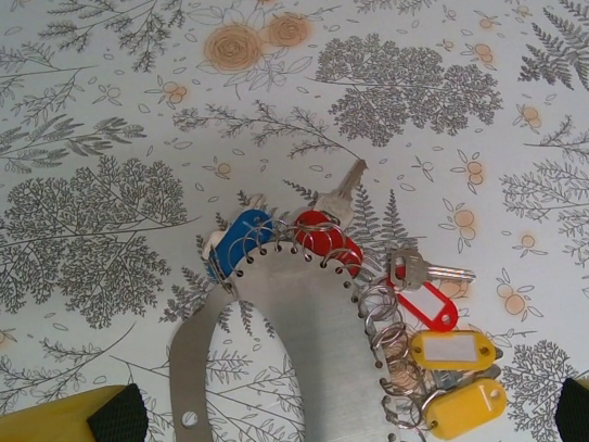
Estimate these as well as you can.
Prompt: On a mirror-reversed display of this view, which side of the red tag at (x=426, y=301) would the red key at (x=320, y=241) show up on, left or right?
Options: left | right
Response: right

Prompt: If a vertical crop line were drawn between the red tag at (x=426, y=301) and the red key at (x=320, y=241), which side, left or right, should you keep to retain the red tag at (x=426, y=301)?
Options: left | right
Response: right

